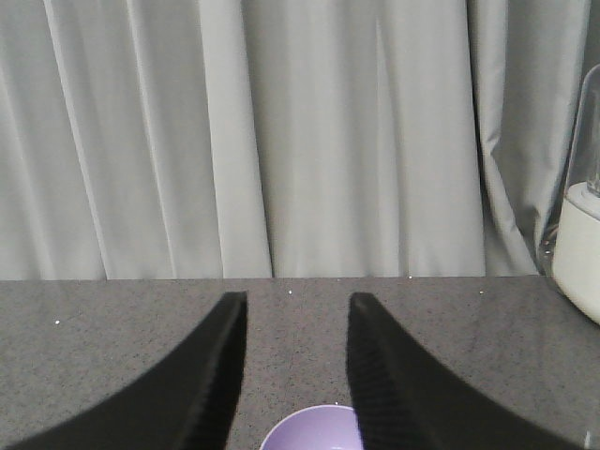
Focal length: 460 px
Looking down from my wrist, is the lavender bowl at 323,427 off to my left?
no

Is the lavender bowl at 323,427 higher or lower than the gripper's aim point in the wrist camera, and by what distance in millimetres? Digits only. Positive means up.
-316

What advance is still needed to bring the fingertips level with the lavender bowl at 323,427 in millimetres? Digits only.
270

